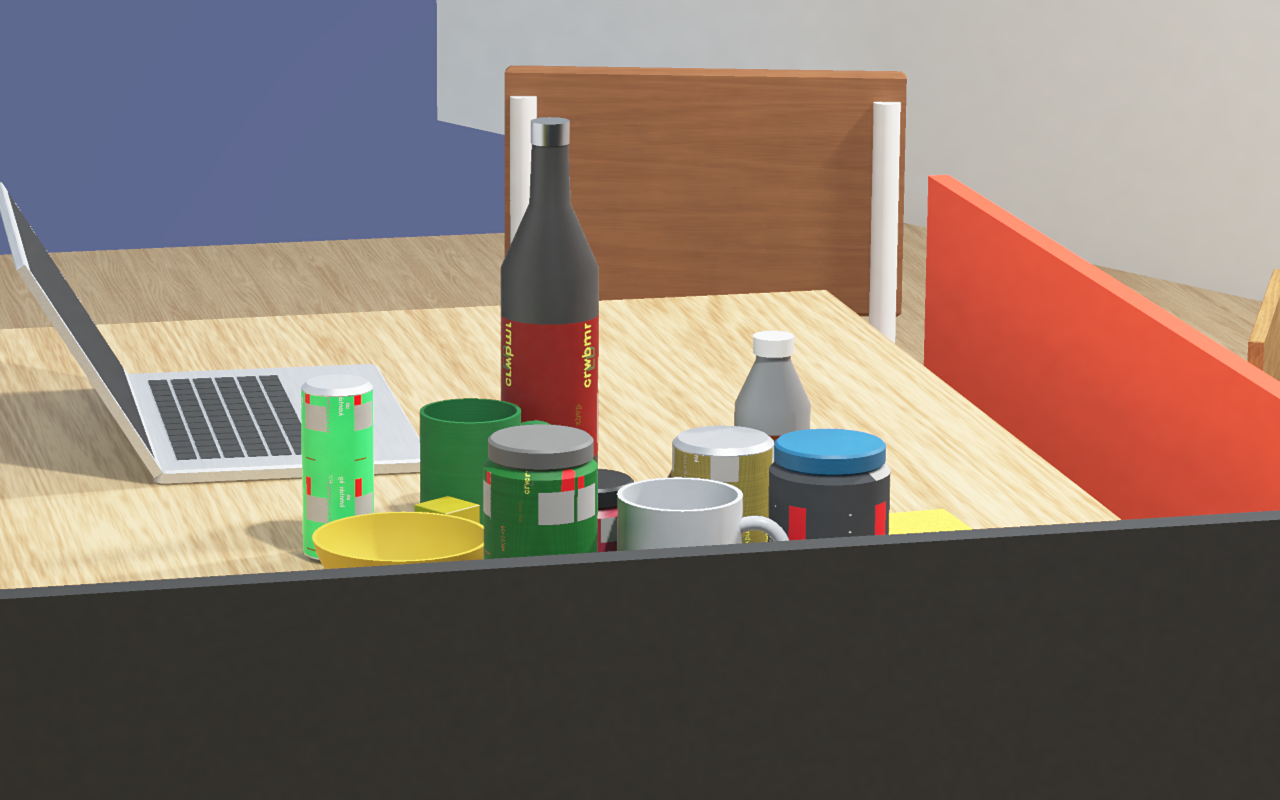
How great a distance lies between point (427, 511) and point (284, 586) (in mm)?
690

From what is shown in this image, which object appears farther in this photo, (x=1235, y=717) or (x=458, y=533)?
(x=458, y=533)

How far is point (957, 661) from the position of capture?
2.577 m

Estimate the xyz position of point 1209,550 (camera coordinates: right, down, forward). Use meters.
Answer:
(0.350, 0.093, 2.599)

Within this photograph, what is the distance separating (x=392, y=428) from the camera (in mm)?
3466

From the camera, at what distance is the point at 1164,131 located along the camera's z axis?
7.295 metres

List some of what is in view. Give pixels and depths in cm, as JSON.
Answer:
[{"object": "can", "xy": [335, 452], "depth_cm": 310.1}]

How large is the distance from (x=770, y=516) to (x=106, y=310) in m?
4.218

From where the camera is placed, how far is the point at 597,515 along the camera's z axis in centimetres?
289.9

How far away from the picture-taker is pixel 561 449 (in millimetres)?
2857

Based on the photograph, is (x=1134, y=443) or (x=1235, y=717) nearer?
(x=1235, y=717)

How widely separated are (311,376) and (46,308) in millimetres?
399

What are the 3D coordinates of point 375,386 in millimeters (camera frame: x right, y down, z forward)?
(-225, -12, 3602)

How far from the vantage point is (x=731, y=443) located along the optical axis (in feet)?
9.989

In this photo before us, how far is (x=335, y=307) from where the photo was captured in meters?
7.100

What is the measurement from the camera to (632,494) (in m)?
2.949

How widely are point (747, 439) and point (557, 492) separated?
24.1 cm

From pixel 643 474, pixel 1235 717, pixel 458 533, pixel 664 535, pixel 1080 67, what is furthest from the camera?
pixel 1080 67
